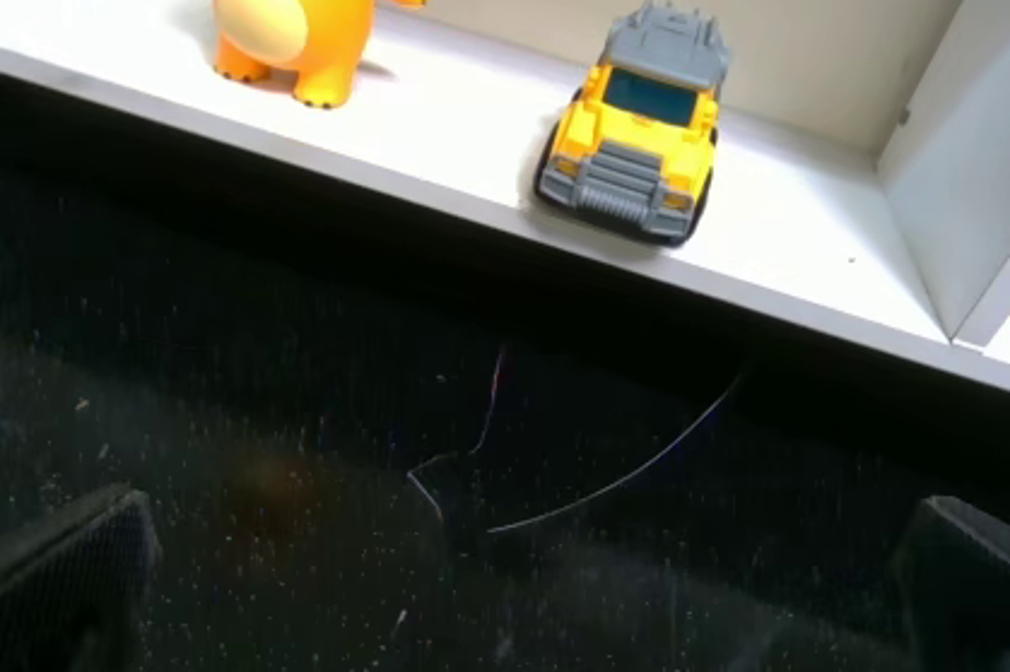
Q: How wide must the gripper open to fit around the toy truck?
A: 5.2 cm
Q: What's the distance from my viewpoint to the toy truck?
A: 26.5 cm
